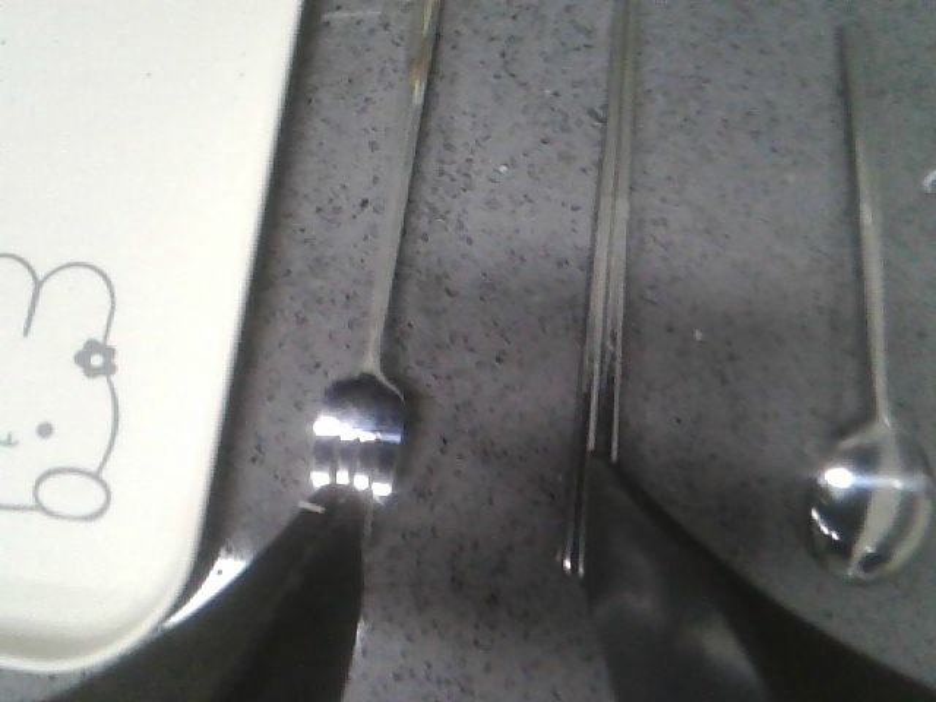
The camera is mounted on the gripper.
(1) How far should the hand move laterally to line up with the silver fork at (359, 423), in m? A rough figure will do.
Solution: My estimate is 0.03 m to the left.
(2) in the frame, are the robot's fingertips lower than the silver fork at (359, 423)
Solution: Yes.
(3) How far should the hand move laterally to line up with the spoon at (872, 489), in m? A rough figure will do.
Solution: My estimate is 0.12 m to the right.
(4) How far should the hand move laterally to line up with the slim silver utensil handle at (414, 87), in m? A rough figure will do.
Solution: My estimate is 0.02 m to the left.
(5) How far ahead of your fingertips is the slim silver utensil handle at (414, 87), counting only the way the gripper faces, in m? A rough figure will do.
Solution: 0.15 m from the fingertips.
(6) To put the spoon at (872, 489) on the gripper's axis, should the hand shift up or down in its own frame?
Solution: You'd move down.
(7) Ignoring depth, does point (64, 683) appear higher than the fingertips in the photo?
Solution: No.
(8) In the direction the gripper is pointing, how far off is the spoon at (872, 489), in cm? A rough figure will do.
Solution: 10 cm along the approach axis.
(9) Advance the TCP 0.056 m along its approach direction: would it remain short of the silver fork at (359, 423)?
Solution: yes
